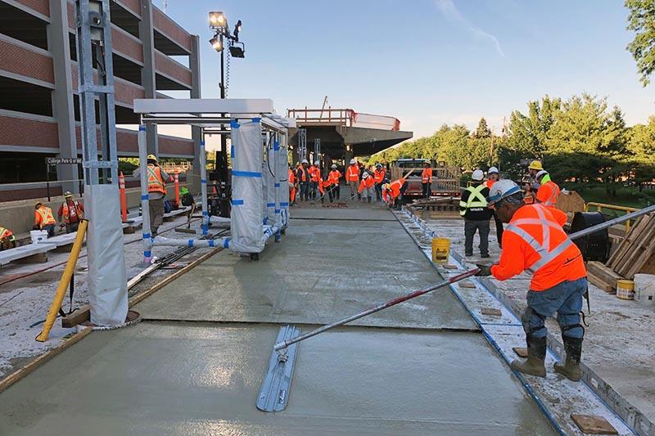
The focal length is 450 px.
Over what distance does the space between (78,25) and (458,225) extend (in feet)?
38.6

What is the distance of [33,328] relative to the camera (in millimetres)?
4633

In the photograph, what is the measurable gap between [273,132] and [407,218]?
629 cm

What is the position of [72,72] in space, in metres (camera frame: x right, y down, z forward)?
(-9.97, -5.69, 17.50)

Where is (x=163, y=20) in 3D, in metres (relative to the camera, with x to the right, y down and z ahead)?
(-9.58, -11.56, 26.14)

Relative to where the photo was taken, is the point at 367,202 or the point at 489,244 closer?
the point at 489,244

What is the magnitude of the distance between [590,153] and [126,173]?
105 ft

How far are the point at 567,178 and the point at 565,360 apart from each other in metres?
32.0

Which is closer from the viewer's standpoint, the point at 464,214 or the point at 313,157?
the point at 464,214

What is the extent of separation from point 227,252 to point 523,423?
635 cm

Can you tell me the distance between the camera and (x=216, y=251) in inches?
333

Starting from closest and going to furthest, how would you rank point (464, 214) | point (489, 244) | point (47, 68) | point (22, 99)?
point (464, 214), point (489, 244), point (47, 68), point (22, 99)

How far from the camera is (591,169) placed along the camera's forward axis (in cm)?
3050

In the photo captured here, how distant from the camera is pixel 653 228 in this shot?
6.39m

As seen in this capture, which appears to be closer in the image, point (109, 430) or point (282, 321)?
point (109, 430)

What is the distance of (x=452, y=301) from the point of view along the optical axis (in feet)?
18.0

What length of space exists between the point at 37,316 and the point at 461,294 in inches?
196

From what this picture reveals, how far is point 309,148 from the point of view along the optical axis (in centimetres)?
3278

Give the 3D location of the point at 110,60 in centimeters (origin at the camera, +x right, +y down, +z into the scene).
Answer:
(-228, -165, 470)

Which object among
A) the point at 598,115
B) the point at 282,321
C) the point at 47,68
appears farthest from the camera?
the point at 598,115

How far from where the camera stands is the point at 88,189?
4.50 m

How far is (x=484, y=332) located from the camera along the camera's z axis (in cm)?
447

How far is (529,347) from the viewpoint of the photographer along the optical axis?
3674 mm
